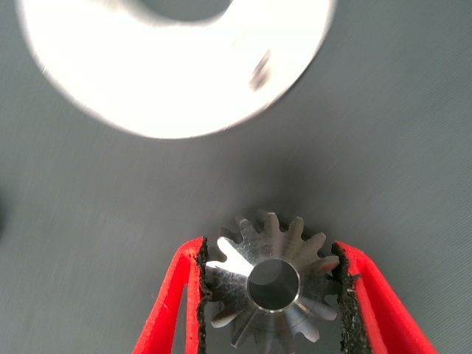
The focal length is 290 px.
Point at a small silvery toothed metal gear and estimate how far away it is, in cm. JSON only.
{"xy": [284, 265], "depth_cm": 8.6}
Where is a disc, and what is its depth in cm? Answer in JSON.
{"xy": [148, 73], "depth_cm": 12.4}
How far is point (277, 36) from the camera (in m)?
0.128
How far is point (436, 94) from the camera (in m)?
0.131
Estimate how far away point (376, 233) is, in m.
0.129
